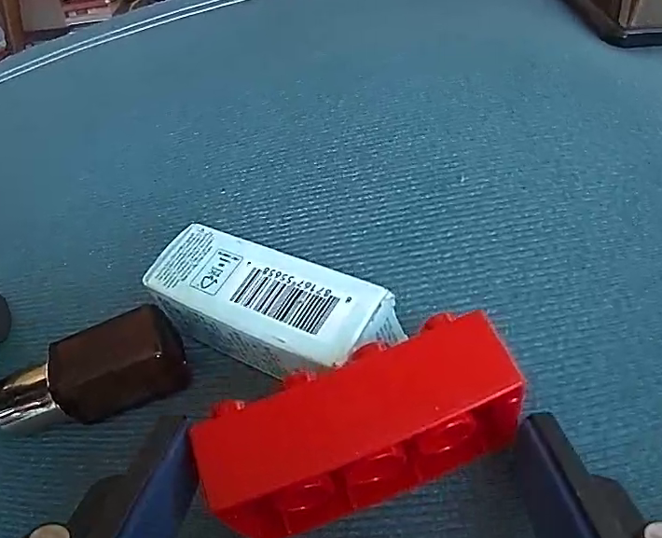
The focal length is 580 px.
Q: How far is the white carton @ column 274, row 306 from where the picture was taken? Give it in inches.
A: Approximately 5.2 inches.
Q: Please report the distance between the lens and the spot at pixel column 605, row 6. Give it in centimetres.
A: Approximately 24.2 centimetres.
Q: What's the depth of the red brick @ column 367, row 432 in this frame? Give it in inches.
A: Approximately 3.9 inches.
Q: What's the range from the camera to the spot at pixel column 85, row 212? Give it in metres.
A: Approximately 0.218 metres.
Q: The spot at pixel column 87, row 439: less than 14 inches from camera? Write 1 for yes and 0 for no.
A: 1
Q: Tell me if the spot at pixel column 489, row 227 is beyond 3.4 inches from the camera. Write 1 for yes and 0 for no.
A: 1
